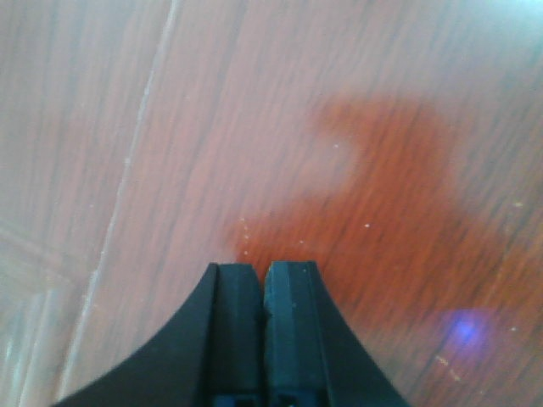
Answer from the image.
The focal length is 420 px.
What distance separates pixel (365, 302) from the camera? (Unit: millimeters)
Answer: Somewhere near 123mm.
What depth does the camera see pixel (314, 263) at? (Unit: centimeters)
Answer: Pixel (314, 263) sits about 10.8cm away.
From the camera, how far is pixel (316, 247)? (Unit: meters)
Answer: Maybe 0.123m.
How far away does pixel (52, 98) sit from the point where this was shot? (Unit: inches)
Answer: Maybe 5.4in.
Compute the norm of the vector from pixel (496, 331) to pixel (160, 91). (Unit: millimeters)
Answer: Roughly 117mm in a straight line.
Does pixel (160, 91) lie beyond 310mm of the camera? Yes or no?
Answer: no
